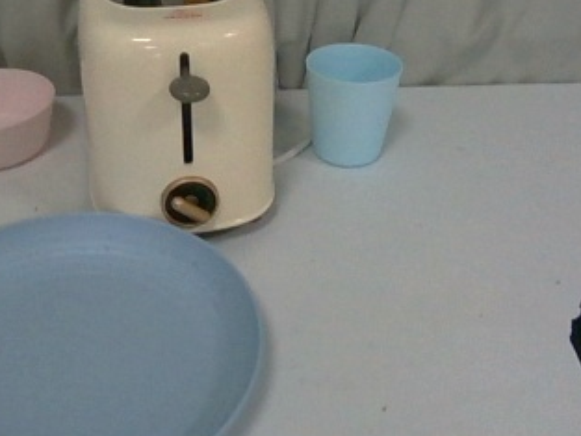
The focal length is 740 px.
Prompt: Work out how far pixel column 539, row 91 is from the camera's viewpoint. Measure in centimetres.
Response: ~74.9 centimetres.

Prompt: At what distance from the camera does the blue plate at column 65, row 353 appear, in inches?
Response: ~17.1 inches.

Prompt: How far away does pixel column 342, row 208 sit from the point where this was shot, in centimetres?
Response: ~57.8 centimetres.

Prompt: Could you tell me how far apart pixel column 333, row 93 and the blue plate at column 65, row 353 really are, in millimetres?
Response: ~283 millimetres.

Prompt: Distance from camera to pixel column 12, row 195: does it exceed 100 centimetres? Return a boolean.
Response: False

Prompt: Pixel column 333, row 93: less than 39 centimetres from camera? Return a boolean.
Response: False

